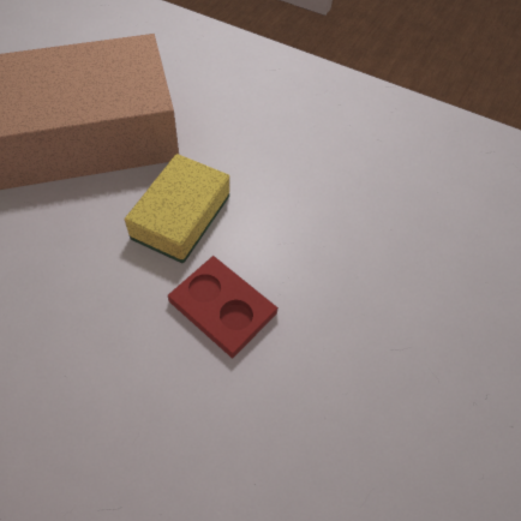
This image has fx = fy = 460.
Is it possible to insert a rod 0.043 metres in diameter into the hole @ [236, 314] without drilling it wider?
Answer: Nope.
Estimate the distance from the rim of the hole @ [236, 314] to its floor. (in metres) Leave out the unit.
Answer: 0.010
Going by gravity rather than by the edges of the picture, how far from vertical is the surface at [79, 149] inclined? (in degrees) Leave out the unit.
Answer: 0
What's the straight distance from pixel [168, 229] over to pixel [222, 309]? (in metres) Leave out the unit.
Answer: 0.091
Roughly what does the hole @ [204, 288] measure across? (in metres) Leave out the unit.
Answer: 0.031
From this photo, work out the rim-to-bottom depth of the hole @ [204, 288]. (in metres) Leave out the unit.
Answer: 0.005
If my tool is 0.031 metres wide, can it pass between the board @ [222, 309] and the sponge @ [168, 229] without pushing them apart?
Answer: Nope.
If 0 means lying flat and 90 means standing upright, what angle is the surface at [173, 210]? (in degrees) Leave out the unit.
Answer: 0
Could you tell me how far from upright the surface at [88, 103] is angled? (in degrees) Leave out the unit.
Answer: 90
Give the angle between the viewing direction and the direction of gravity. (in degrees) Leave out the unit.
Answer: 33
